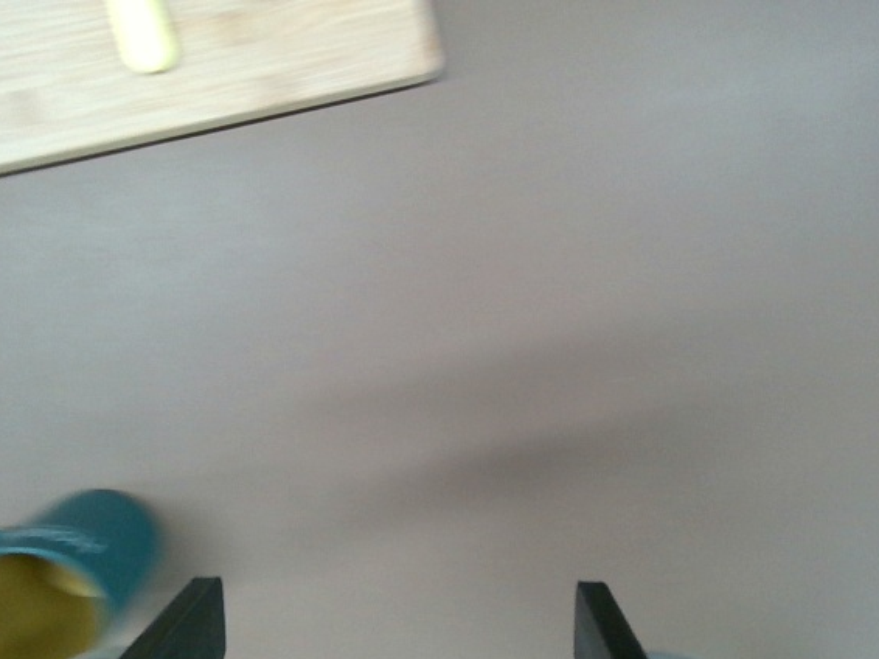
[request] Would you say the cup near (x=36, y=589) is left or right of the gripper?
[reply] Left, no doubt.
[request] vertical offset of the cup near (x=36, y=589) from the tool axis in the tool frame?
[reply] Move 3.3 inches down.
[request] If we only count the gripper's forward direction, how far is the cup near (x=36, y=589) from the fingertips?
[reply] That'd be 6.7 inches.
